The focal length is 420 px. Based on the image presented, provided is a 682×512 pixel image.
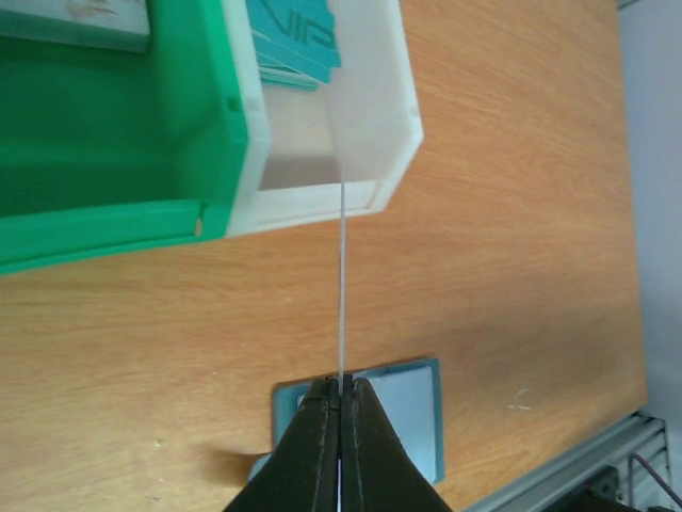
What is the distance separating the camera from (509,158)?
0.463 metres

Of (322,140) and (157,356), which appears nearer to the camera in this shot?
(157,356)

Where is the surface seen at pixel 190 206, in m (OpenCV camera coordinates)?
(-0.071, -0.022, 0.201)

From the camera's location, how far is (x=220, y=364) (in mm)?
253

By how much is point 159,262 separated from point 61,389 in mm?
78

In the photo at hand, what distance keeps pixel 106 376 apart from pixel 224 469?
0.091 metres

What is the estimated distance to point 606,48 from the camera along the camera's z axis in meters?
0.657

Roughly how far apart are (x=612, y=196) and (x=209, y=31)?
0.649 metres

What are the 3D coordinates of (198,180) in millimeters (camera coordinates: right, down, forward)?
(-72, -38, 217)

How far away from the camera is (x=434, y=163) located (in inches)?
15.14

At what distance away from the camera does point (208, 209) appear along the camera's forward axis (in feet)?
0.677

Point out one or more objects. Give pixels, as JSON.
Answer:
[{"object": "pale card", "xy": [341, 277]}]

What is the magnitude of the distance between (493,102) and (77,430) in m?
0.462

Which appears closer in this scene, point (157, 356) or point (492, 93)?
point (157, 356)

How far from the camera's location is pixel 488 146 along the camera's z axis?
17.32 inches

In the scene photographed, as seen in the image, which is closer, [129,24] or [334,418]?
[334,418]

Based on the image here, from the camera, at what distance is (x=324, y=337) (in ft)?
0.984

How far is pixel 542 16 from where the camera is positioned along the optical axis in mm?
536
